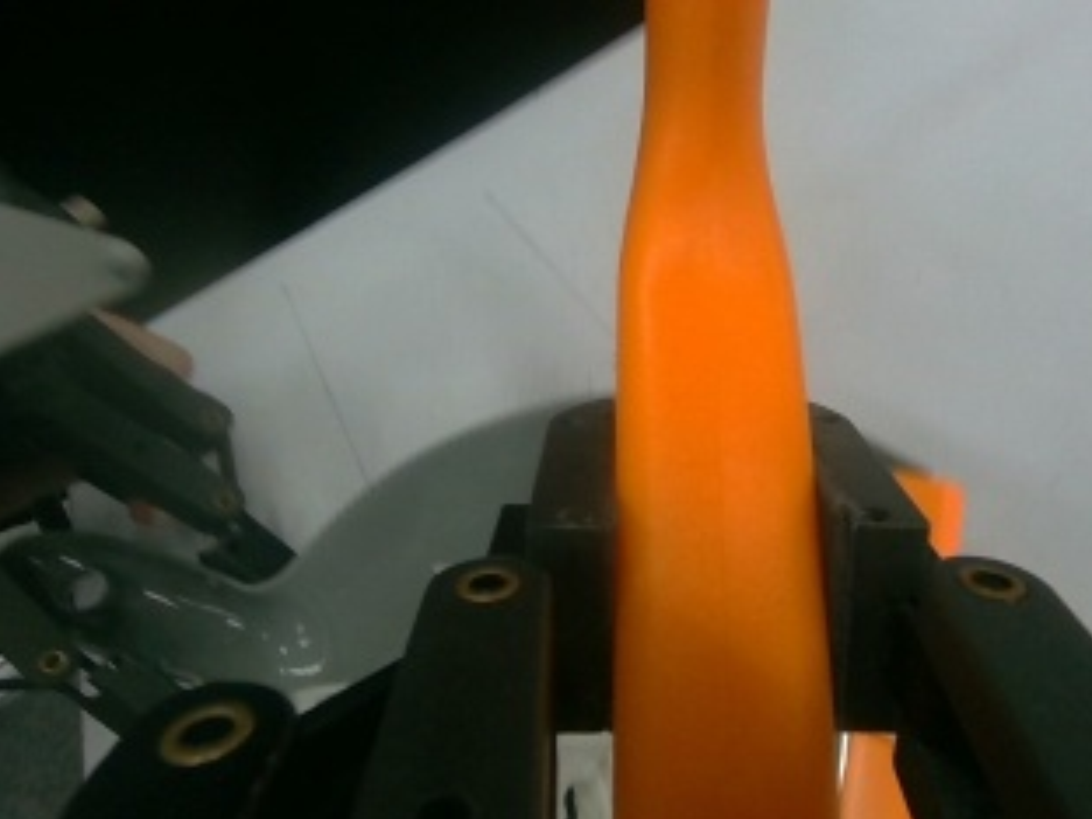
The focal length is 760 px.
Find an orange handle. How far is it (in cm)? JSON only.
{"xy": [726, 761], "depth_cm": 7.4}
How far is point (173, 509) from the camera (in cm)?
18.7
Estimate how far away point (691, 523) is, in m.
0.082
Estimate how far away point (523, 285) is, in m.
0.276
